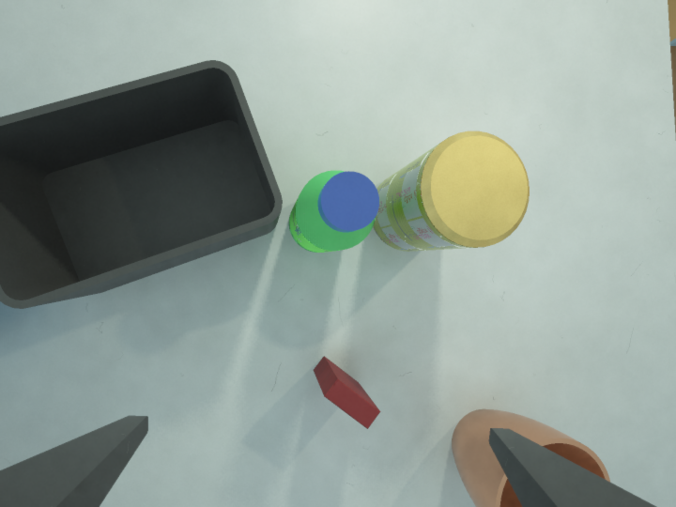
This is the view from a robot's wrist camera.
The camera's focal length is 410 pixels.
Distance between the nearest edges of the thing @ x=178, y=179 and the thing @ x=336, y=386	10.8 cm
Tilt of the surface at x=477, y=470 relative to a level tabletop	86°
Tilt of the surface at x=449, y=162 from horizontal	0°
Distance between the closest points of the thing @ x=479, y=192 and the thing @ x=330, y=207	1.9 cm
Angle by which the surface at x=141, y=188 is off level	0°
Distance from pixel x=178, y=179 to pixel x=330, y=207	16.3 cm
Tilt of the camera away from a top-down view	10°
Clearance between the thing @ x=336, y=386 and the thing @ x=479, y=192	10.4 cm
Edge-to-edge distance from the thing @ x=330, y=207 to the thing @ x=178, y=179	0.9 cm
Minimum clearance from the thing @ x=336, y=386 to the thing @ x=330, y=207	8.4 cm
